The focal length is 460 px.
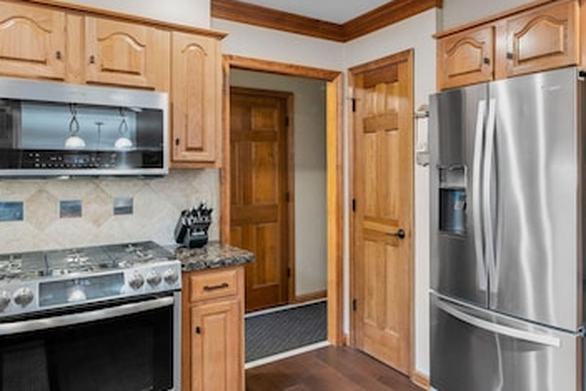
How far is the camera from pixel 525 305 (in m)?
2.19

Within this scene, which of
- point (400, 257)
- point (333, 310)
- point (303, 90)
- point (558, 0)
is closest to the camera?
point (558, 0)

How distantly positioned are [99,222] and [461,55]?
2331 millimetres

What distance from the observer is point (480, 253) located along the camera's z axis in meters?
2.40

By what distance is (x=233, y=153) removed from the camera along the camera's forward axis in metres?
4.65

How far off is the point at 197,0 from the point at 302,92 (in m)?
2.12

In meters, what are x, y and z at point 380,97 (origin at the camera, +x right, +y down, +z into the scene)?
(0.67, -0.74, 3.36)

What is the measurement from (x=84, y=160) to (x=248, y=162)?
7.77 ft

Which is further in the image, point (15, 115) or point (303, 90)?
point (303, 90)

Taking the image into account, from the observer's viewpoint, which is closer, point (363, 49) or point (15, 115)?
point (15, 115)

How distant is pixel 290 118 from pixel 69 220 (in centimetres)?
261

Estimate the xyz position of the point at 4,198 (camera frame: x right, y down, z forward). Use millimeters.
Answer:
(-1469, 8, 2622)

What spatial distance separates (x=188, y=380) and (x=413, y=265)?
153 cm

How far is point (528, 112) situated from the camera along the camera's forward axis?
2.13m

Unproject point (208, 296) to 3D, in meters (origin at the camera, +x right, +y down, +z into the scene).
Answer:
(-0.42, 0.53, 2.55)

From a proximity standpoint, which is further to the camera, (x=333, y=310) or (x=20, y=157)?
(x=333, y=310)

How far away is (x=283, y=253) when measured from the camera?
494 centimetres

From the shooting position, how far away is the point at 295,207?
4957mm

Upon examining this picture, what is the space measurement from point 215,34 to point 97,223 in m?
1.31

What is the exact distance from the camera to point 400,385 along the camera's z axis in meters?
3.07

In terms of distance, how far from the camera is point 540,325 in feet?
6.98

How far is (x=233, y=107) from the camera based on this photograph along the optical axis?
463 cm

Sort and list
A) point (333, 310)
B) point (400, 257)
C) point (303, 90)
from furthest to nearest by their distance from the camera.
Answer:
point (303, 90) > point (333, 310) > point (400, 257)
